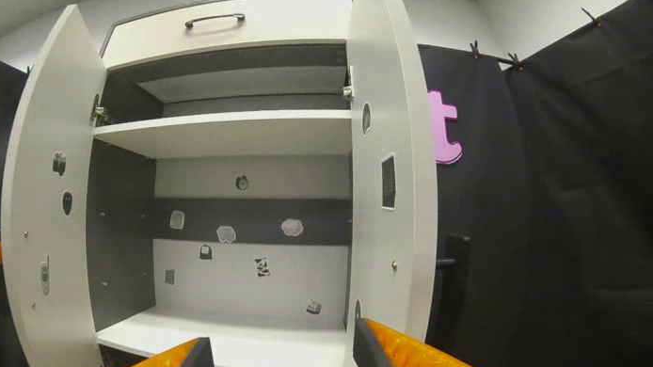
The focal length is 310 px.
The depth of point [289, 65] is 22.0 in.
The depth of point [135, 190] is 23.7 in.
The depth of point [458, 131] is 36.9 in.
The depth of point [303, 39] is 17.8 in.
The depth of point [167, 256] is 27.1 in.
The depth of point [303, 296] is 26.3 in.
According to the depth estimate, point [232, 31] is 17.9 in from the camera.
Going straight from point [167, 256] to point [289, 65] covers 24.1 in.
